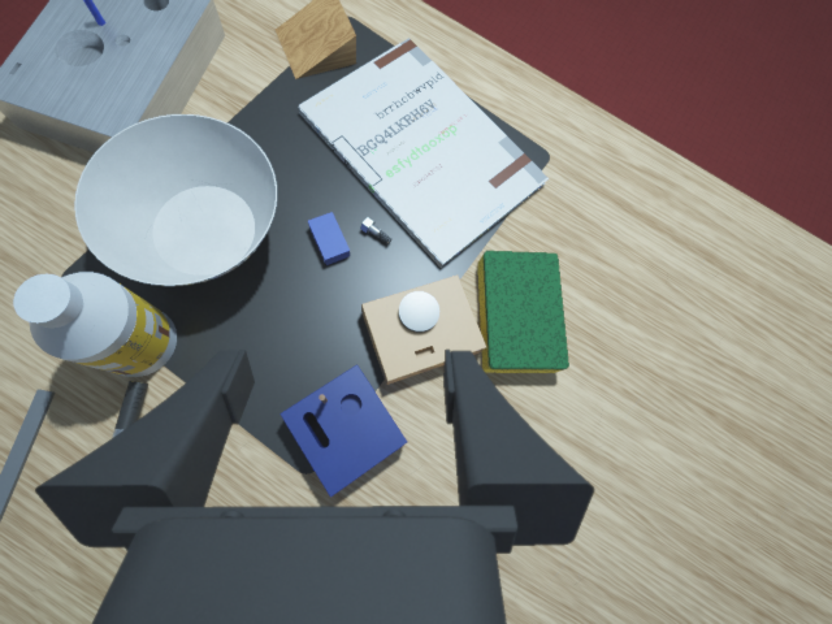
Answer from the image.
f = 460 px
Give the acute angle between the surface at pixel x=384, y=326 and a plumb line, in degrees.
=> 90 degrees
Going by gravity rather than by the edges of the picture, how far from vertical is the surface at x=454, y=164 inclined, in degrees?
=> 90 degrees
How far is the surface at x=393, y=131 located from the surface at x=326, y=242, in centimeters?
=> 14 cm
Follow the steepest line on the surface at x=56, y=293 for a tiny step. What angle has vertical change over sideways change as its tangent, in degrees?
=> 0 degrees
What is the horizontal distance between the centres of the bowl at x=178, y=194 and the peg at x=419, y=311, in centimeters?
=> 21 cm
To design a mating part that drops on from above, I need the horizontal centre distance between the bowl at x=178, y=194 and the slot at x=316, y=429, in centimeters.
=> 21 cm
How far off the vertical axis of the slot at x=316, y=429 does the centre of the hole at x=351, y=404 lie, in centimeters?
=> 3 cm
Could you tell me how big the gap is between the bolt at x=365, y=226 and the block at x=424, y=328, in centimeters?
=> 5 cm
